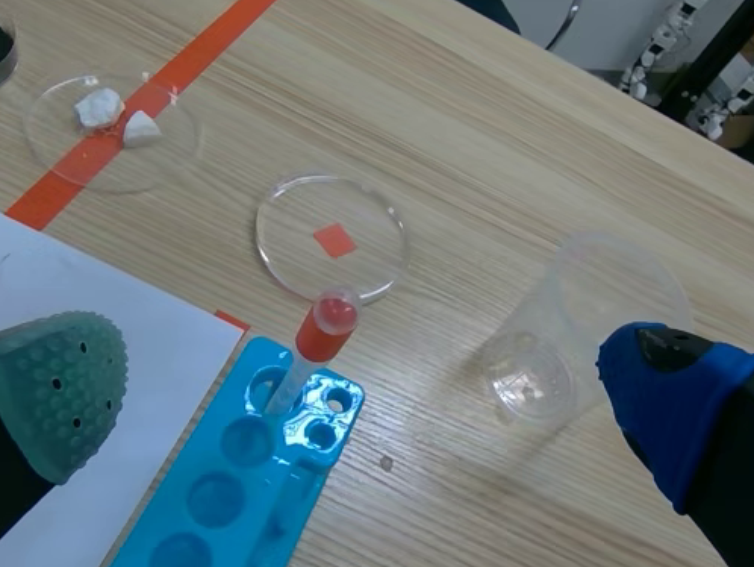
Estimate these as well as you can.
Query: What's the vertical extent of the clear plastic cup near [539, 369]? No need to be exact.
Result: I'd say 89 mm.
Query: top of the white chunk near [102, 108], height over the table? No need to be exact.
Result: Its top is 15 mm up.
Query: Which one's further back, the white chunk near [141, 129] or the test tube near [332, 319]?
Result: That would be the white chunk.
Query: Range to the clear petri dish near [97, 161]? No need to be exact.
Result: Approximately 315 mm.
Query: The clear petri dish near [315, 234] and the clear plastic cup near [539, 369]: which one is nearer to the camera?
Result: That's the clear plastic cup.
